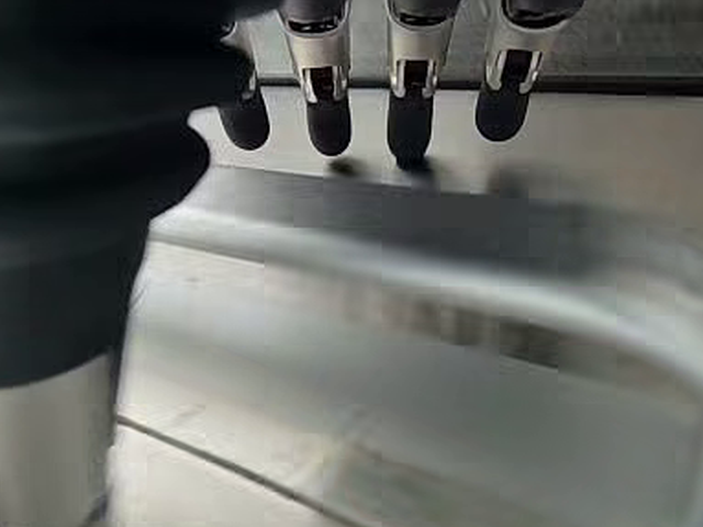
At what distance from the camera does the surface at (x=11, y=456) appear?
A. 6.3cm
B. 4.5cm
A
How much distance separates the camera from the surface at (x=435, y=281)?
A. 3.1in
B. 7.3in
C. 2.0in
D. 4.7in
A
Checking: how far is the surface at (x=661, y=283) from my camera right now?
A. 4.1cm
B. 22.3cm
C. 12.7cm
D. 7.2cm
D
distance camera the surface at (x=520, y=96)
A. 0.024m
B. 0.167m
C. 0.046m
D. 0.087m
B
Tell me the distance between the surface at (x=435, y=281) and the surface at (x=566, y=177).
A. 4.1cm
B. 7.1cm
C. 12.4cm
C
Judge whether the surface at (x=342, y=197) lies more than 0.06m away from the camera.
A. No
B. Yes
B
